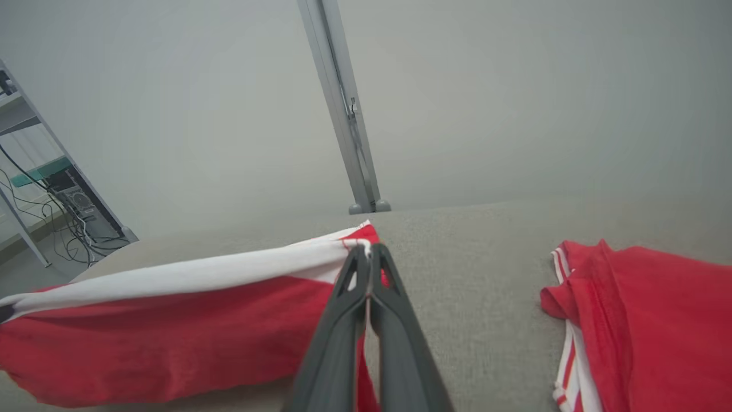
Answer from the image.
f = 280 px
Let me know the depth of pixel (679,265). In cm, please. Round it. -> 20 cm
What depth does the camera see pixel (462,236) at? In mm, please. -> 354 mm
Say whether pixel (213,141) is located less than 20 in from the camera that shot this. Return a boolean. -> false
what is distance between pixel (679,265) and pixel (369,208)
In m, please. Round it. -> 0.64 m
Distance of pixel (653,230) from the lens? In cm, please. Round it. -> 30 cm
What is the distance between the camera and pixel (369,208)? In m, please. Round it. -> 0.80 m
